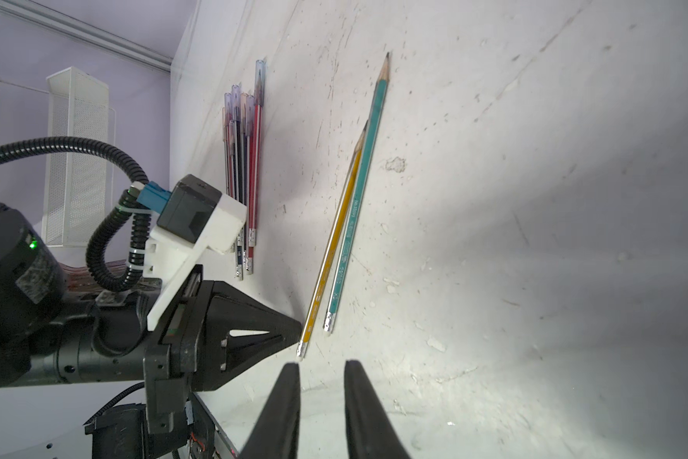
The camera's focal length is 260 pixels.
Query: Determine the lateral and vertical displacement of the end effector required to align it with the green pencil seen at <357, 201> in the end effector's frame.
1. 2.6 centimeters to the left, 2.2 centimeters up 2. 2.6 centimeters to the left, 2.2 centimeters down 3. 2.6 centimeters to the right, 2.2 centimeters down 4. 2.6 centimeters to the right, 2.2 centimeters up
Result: 4. 2.6 centimeters to the right, 2.2 centimeters up
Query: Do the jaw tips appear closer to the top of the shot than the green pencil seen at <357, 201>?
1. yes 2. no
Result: 2. no
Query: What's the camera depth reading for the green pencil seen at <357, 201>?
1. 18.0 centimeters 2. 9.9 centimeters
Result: 1. 18.0 centimeters
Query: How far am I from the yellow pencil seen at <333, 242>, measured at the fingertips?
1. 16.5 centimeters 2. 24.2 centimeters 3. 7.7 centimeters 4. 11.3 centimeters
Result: 4. 11.3 centimeters
